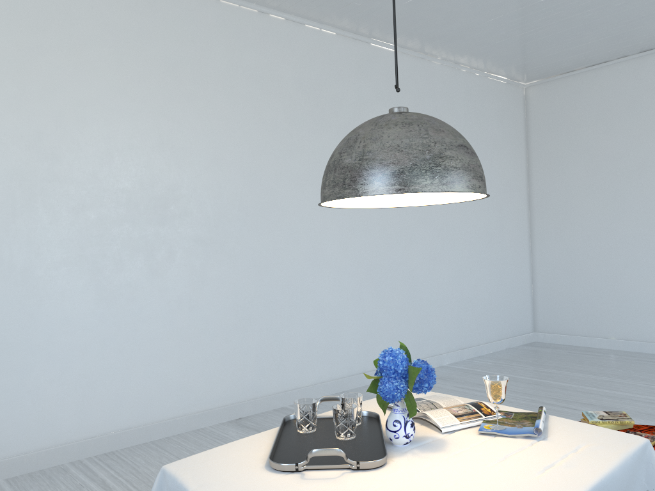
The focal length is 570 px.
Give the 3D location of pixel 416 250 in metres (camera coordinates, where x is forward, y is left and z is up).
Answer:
(6.51, -1.02, 0.06)

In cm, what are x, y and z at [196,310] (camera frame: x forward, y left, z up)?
(471, 109, -45)

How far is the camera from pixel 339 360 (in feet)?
18.8

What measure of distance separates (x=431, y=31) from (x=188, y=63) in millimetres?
2662

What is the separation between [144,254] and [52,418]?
1333mm

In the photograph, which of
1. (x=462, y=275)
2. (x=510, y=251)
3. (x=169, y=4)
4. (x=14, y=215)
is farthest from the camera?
(x=510, y=251)

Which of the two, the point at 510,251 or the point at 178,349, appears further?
the point at 510,251

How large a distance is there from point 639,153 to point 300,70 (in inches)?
173

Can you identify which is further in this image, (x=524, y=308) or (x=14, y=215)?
(x=524, y=308)

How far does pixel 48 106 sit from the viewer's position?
4.00m

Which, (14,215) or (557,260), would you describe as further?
(557,260)

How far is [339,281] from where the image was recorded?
574cm

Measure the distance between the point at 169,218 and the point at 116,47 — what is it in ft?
4.45

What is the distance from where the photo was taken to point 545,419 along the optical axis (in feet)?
7.41

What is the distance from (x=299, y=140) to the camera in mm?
5441

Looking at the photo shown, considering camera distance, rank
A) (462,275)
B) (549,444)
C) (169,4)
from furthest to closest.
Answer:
(462,275)
(169,4)
(549,444)

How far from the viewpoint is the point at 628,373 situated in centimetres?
595

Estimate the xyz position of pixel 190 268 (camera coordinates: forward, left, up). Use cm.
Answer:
(468, 113, -10)

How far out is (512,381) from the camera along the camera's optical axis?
19.0 feet

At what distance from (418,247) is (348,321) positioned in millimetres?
1353

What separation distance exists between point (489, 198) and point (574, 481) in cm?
614

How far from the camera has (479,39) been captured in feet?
20.5

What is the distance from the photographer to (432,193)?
2.26 meters
